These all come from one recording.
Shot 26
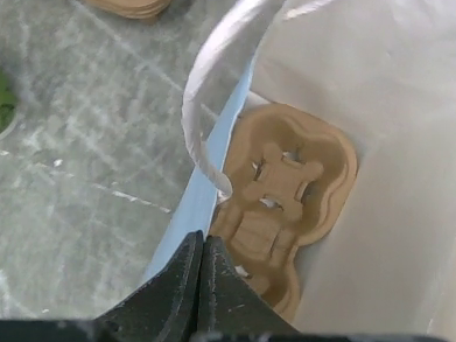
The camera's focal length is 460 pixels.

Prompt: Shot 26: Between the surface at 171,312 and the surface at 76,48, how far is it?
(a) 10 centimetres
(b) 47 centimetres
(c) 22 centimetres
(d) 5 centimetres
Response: b

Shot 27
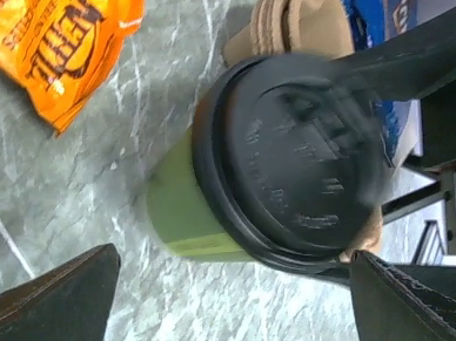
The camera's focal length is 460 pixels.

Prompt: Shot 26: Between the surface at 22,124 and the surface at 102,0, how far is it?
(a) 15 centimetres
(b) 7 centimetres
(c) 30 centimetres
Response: a

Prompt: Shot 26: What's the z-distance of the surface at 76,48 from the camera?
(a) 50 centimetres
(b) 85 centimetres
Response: a

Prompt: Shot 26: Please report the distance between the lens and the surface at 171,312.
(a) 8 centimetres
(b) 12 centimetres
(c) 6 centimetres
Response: a

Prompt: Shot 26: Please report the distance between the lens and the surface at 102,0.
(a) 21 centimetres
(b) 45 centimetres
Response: b

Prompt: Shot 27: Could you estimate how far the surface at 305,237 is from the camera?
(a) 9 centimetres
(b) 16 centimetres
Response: b

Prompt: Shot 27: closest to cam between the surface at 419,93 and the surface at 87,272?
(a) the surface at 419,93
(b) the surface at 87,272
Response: b

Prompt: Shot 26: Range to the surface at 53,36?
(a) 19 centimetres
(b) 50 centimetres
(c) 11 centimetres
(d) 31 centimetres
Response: b

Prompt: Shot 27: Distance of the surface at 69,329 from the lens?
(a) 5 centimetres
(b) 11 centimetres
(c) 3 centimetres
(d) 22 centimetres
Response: b

